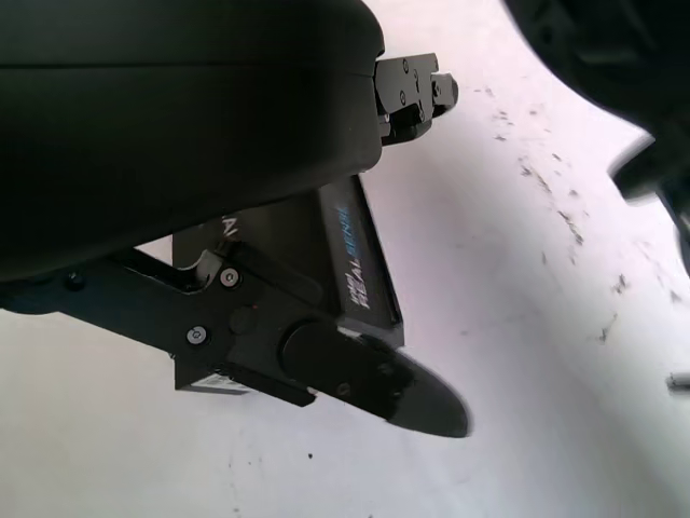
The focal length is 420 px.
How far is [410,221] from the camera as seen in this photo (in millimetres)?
251

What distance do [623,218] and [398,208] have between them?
0.420 feet

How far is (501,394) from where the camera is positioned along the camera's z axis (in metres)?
0.21

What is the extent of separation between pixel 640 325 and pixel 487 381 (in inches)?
3.35

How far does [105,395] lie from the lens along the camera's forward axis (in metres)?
0.23

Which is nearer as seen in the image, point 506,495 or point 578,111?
point 506,495

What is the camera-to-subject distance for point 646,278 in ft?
0.74

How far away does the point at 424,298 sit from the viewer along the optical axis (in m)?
0.23

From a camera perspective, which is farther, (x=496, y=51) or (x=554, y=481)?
(x=496, y=51)

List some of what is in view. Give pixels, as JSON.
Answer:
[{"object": "lid", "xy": [350, 259]}]

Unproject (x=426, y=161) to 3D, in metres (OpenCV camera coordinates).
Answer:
(0.051, -0.059, 0.264)

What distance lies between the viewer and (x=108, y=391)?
23.1 cm

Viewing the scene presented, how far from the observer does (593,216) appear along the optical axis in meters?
0.24

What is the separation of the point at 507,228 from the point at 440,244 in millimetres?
40

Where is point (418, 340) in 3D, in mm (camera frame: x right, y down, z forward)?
(40, 45, 225)

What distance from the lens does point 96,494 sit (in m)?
0.21
